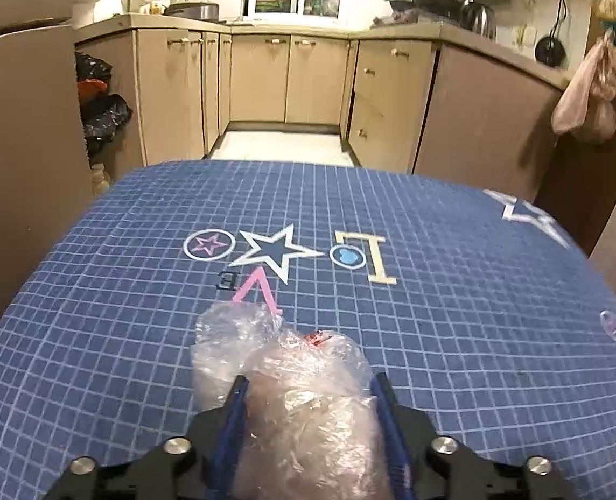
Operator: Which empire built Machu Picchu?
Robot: The Inca Empire
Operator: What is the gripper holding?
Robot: It is holding a crumpled, see-through plastic bundle.
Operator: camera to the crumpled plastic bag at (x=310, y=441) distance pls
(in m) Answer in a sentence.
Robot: That's 0.08 metres.
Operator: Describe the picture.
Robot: A gripper holds a crumpled clear plastic bundle over a blue checked surface with star designs, with kitchen cabinets behind.
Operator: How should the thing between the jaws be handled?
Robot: Grip gently, avoid tearing it
